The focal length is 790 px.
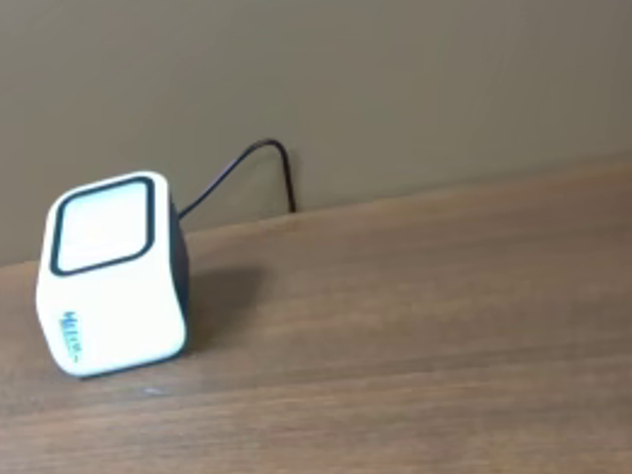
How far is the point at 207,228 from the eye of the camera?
0.661 meters

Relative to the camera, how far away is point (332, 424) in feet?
1.301

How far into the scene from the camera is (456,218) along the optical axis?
56.6 cm

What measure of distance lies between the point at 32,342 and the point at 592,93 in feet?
1.440

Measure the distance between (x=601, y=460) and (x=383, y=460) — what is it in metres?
0.093

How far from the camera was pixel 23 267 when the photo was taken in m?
0.679

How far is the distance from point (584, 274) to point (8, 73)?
452 mm

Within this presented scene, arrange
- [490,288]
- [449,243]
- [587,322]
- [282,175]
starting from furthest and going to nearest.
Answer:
[282,175]
[449,243]
[490,288]
[587,322]

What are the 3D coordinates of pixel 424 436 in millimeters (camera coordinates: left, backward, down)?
(-51, -375, 94)

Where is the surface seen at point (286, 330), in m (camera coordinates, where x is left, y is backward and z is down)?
(0.019, -0.487, 0.058)

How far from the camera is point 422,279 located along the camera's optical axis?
504 millimetres

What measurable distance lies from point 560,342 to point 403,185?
24.1 cm

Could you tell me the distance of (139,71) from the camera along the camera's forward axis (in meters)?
0.601

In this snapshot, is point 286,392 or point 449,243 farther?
point 449,243

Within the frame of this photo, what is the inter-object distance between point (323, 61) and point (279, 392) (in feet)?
0.877

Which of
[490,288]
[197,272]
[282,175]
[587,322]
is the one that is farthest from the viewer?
[282,175]

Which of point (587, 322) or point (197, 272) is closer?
point (587, 322)

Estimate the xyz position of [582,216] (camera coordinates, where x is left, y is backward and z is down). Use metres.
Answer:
(-0.172, -0.528, -0.013)

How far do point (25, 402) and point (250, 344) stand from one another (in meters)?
0.148

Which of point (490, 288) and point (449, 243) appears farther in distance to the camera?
point (449, 243)

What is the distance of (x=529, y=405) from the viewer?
0.379 m

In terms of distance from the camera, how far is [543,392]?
38.3cm

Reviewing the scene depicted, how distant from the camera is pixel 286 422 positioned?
1.332 ft
